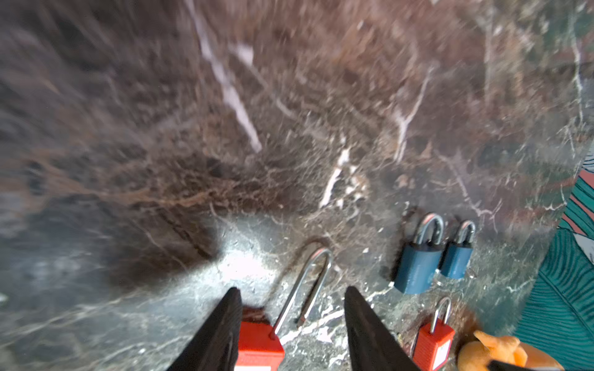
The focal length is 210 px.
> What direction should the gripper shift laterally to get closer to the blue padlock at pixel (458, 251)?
Right
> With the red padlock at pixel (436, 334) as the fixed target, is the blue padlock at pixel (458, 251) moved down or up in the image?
Down
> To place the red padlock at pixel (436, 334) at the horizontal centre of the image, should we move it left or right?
Left
